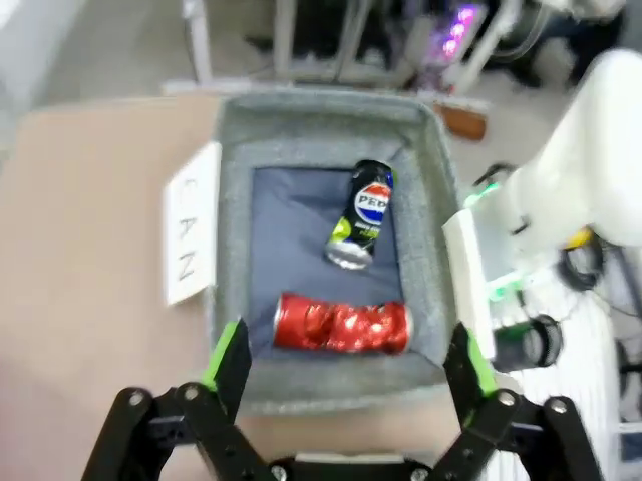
### Give the true size of the black can seen at (x=351, y=245) along its longest axis.
A. 0.116 metres B. 0.250 metres
A

### Not the length, the width: how wide is the black can seen at (x=351, y=245)?
A. 0.024 metres B. 0.039 metres
B

### What gripper opening do I need for the red can seen at (x=308, y=323)?
A. 0.067 metres B. 0.102 metres C. 0.045 metres
C

